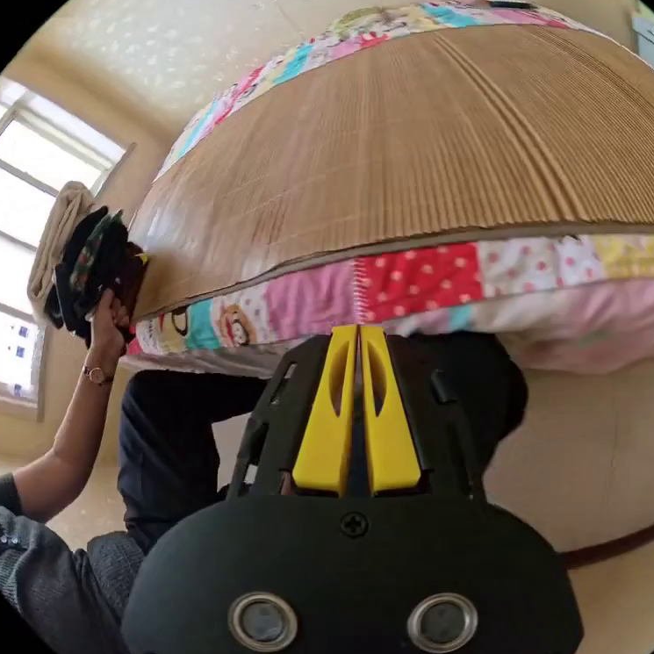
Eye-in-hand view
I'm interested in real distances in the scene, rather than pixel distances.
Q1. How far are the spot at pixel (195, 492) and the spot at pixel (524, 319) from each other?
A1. ~23.6 in

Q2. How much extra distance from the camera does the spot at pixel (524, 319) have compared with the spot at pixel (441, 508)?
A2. ~4.9 in

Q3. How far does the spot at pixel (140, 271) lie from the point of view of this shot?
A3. ~23.2 in

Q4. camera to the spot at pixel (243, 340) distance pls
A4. ~12.6 in

